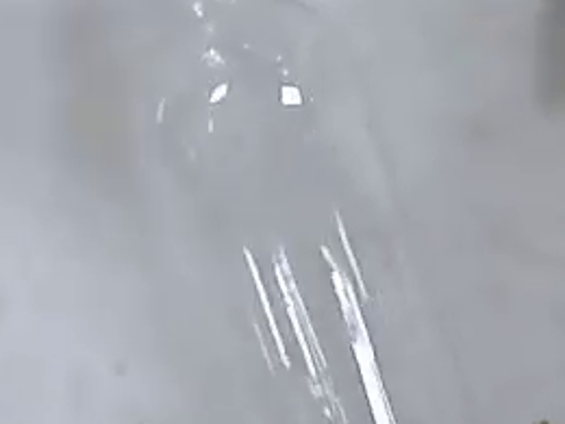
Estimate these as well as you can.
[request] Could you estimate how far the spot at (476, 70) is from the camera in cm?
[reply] 19.3 centimeters
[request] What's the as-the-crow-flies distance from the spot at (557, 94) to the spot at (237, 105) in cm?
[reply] 6.2 centimeters
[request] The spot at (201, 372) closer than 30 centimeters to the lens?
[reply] yes
